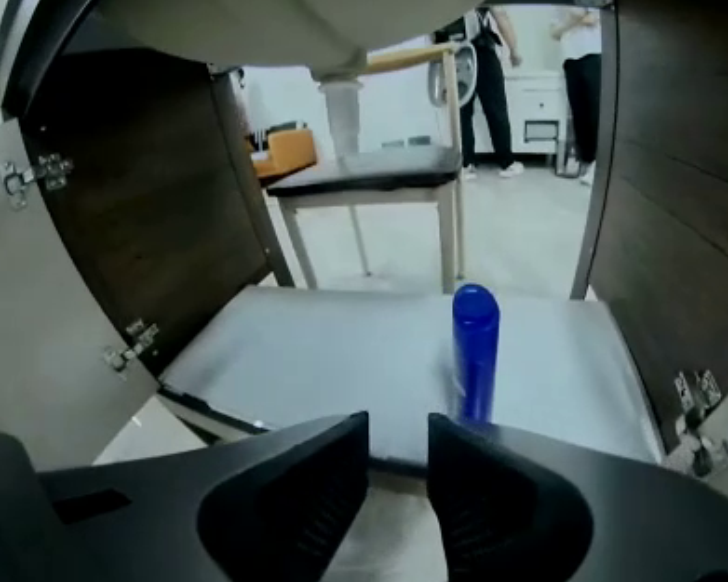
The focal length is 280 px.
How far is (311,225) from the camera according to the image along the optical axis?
1.781 meters

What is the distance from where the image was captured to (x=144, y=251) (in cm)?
45.1

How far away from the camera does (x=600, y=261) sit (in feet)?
1.272

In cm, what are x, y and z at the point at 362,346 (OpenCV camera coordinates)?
(-0.4, 8.4, 41.9)

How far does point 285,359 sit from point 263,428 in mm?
116

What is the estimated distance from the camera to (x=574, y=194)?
53.59 inches

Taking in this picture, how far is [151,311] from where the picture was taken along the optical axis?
471mm

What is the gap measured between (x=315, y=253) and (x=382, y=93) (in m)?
2.025

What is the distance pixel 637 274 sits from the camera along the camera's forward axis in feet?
0.875

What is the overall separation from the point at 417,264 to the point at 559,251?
601 millimetres

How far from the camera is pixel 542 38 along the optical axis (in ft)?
5.244

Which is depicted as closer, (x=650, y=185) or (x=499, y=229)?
(x=650, y=185)

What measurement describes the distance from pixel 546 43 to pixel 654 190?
9.010 feet

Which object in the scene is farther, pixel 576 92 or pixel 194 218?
pixel 576 92

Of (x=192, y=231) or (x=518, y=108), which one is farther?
(x=518, y=108)

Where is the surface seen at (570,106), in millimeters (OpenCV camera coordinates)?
(1355, -1252, 1360)

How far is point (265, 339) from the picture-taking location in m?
0.482

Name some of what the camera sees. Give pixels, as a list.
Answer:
- blue bottle [473, 352]
